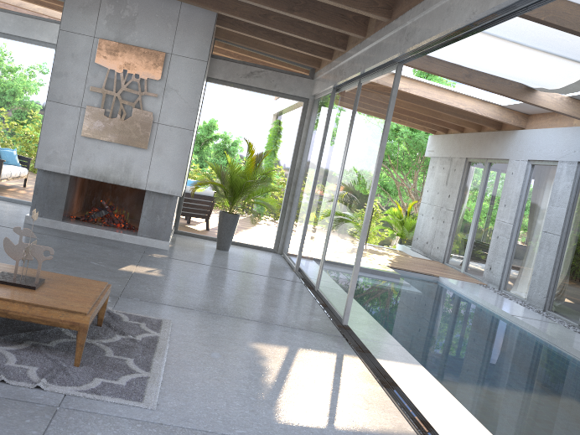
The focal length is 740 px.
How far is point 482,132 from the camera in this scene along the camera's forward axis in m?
16.3

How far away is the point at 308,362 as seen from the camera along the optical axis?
19.4ft

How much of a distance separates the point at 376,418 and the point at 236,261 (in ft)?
20.0

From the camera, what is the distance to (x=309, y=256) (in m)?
10.5

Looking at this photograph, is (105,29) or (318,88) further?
(318,88)

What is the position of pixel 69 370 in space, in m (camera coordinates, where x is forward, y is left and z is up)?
(4.45, 1.33, -0.93)

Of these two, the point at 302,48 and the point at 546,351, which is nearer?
the point at 546,351

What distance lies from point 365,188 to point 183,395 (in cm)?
397

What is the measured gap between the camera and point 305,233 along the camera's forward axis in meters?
10.9

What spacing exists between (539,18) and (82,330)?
5252 mm

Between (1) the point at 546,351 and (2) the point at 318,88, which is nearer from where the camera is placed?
(1) the point at 546,351

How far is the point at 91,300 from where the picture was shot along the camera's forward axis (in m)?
4.92

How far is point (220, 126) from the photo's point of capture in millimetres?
12460

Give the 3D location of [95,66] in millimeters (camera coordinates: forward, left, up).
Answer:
(10062, 2660, 2059)

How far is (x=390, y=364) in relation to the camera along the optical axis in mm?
6438

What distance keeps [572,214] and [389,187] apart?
85.7 ft

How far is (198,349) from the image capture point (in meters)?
5.58

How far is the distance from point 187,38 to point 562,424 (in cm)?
689

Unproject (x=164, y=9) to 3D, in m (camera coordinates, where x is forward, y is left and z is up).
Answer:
(10.10, 1.71, 2.84)

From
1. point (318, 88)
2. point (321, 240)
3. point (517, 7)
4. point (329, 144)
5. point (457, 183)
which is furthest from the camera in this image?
point (457, 183)

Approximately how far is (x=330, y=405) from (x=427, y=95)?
399 inches

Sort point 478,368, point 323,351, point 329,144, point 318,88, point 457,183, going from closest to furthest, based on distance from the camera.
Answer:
point 323,351 → point 478,368 → point 329,144 → point 318,88 → point 457,183

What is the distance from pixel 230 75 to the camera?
12.3m
